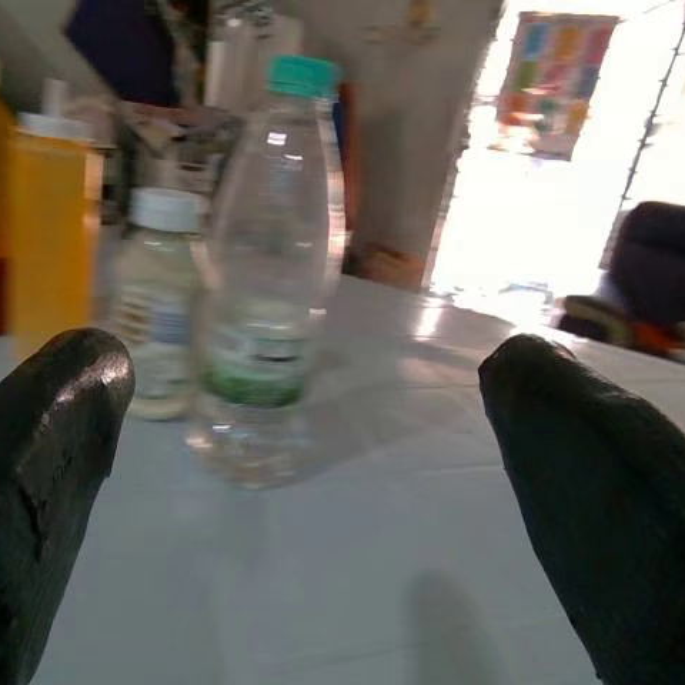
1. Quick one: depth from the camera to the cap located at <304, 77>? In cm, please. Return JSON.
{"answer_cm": 24.8}
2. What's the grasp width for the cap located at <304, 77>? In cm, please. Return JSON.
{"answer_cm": 1.6}
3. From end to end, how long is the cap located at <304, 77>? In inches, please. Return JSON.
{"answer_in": 1.2}
